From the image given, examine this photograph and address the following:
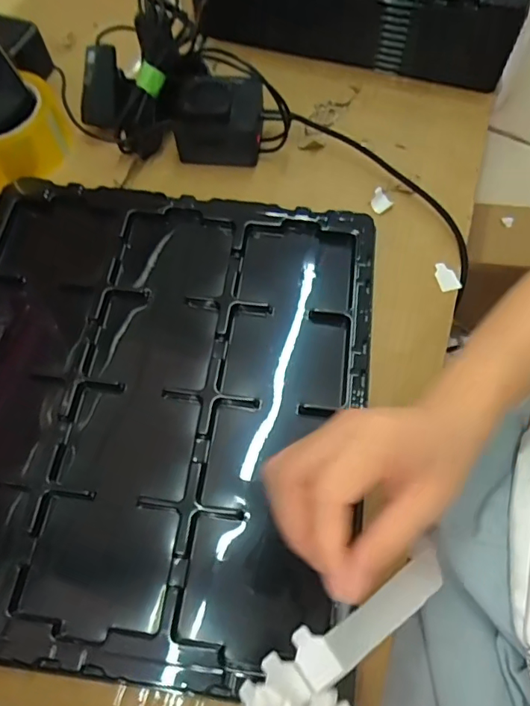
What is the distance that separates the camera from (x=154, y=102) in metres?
0.483

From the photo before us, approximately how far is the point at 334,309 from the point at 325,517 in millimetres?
207

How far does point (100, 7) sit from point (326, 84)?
0.321 m

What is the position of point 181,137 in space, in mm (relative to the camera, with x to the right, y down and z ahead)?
(-81, -209, 484)

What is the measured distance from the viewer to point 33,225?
0.486 m

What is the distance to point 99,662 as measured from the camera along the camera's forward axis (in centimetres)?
30.9

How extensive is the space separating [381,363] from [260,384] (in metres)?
0.097

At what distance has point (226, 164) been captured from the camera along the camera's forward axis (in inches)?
19.53

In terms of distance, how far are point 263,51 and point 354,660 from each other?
0.600 m

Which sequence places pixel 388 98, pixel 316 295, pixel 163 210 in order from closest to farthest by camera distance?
pixel 316 295, pixel 163 210, pixel 388 98

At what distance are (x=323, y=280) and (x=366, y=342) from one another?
0.217 feet

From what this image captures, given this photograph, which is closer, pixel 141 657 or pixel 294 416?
pixel 141 657

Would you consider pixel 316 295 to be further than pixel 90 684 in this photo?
Yes

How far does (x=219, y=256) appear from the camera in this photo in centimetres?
44.3

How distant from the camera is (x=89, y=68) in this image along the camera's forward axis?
0.503 meters

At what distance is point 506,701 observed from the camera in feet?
1.243

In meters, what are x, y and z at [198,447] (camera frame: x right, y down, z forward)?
(-0.049, 0.070, 0.368)

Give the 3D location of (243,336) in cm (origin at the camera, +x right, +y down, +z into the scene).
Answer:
(-1.7, -1.4, 41.0)

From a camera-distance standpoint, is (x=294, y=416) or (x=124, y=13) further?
(x=124, y=13)

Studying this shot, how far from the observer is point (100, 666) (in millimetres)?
309

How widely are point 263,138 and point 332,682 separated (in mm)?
467

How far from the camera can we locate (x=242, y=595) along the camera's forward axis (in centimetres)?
37.9

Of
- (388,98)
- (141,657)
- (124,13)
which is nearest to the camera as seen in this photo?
(141,657)
